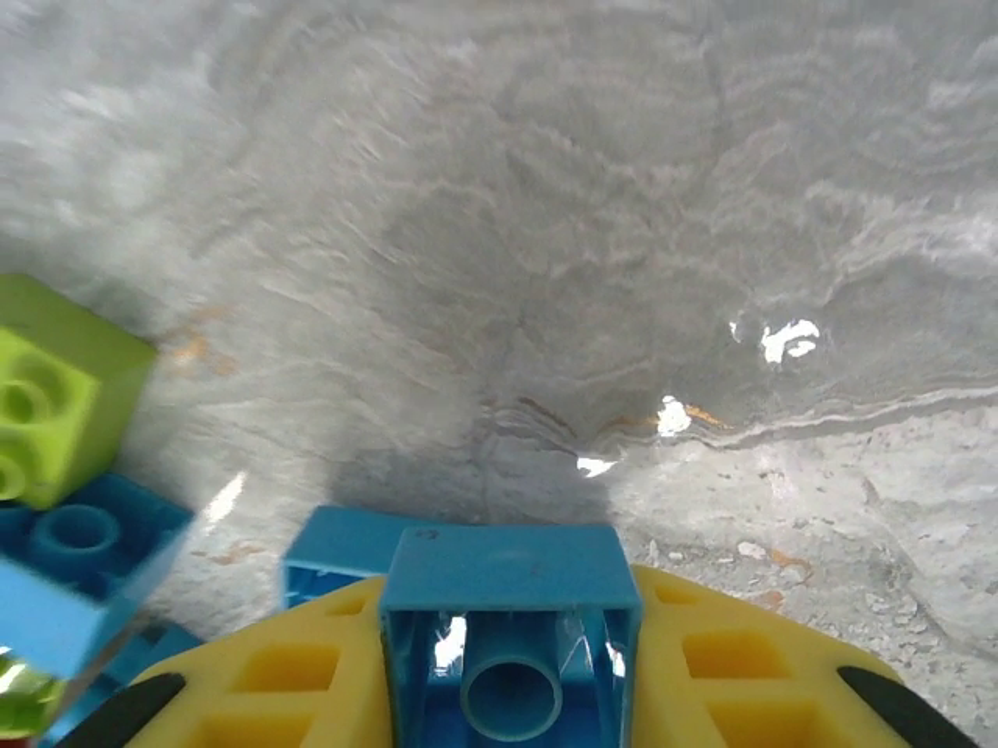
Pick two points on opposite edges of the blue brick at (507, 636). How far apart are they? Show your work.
Actual size ≈ 3.1 cm
Endpoints: (384, 636), (637, 636)
Size in the image = 637 − 384 = 253 px
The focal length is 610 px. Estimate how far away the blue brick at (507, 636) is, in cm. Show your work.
Distance = focal length × actual size ÷ size in the image = 610 × 3.1 ÷ 253 = 7.5 cm
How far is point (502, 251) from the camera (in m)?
0.11
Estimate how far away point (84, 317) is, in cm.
11.8
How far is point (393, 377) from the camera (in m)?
0.12
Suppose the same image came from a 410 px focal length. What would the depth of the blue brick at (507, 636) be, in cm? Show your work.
Distance = focal length × actual size ÷ size in the image = 410 × 3.1 ÷ 253 = 5.0 cm
